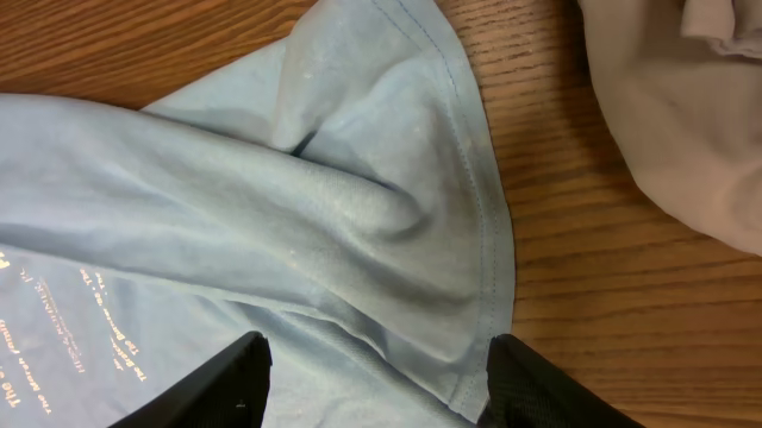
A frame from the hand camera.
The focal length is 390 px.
gripper lateral delta to the beige garment seen at (679,93) ... 81 millimeters right
viewer distance to the beige garment seen at (679,93) ... 102 millimeters
Cam-frame fingertip up/down to face the beige garment seen at (679,93) ... up
